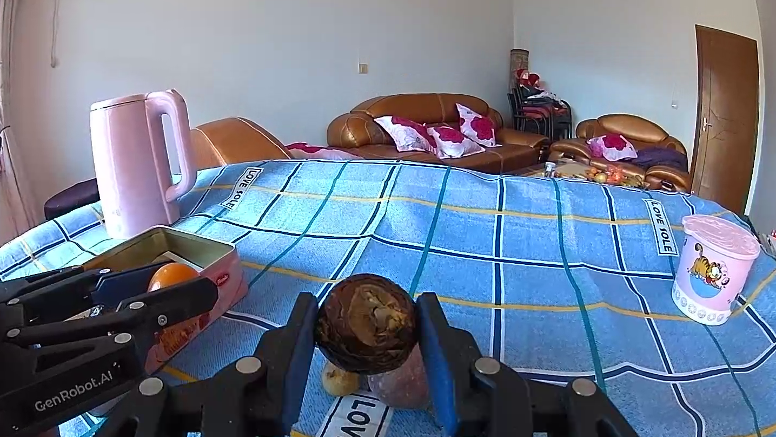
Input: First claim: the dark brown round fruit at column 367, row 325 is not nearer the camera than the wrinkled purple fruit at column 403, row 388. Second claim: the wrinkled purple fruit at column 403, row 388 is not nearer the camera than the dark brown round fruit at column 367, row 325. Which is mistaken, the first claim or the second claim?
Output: the first claim
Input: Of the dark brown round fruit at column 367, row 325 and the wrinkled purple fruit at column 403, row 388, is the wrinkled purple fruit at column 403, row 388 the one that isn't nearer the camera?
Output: yes
